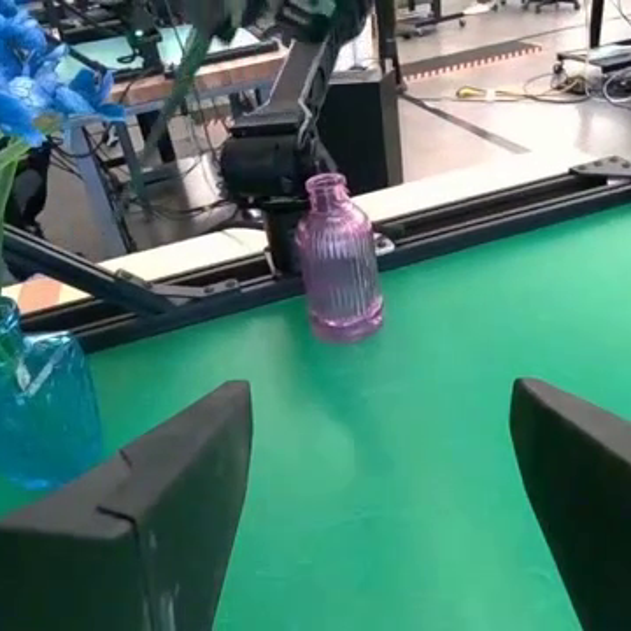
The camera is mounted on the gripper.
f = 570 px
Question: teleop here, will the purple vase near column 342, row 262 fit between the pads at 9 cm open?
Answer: yes

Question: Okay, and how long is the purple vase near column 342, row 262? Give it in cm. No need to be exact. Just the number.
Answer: 13

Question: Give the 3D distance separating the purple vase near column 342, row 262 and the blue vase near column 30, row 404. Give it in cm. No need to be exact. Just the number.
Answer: 23

